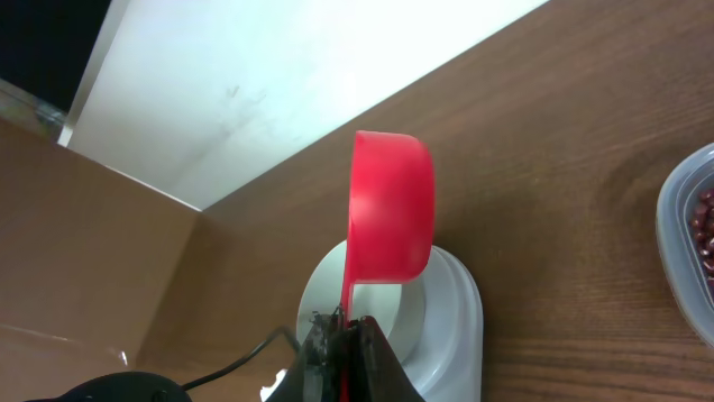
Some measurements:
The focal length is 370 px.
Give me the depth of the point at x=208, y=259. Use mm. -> 825 millimeters
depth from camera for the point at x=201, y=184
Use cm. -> 93.4 centimeters
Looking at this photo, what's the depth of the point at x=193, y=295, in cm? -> 78.0 centimeters
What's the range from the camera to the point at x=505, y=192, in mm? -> 343 millimeters
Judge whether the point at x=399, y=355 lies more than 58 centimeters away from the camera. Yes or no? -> no
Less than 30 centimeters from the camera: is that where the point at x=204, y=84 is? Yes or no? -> no
